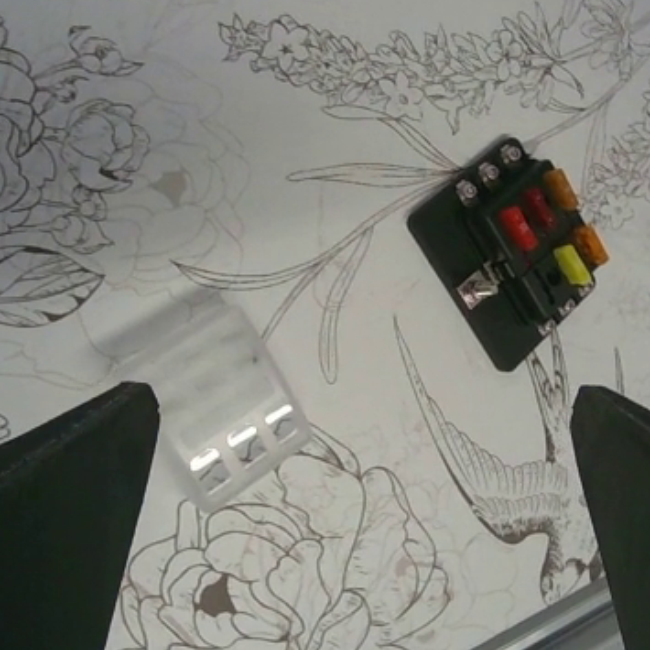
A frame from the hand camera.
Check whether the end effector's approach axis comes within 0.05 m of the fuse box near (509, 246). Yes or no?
No.
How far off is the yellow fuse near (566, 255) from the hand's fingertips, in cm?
18.8 cm.
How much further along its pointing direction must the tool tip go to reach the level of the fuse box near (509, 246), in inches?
5.3 in.
